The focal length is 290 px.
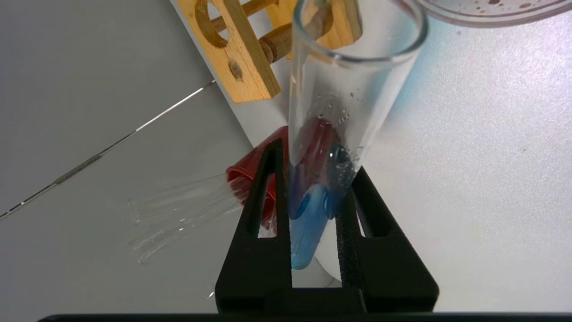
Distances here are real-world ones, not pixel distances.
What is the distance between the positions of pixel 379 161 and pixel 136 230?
27.3 centimetres

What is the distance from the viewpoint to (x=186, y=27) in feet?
1.063

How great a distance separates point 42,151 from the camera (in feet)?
0.869

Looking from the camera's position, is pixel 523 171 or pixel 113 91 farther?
pixel 113 91

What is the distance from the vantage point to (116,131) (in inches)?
11.85

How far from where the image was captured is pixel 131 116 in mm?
309

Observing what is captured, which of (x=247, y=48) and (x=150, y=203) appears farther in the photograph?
(x=150, y=203)

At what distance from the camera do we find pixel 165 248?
13.71 inches

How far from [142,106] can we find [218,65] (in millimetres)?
203

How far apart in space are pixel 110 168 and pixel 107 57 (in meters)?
0.113

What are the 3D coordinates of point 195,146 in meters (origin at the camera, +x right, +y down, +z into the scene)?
(-0.108, -0.015, 0.358)

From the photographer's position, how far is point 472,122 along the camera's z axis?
0.576ft

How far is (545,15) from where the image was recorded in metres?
0.124

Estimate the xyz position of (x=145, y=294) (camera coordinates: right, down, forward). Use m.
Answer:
(-0.163, 0.161, 0.340)

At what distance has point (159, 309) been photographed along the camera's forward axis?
0.352m

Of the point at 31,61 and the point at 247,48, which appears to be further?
the point at 31,61

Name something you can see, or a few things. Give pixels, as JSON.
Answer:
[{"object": "container", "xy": [486, 9]}]

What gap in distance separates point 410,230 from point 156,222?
282 mm
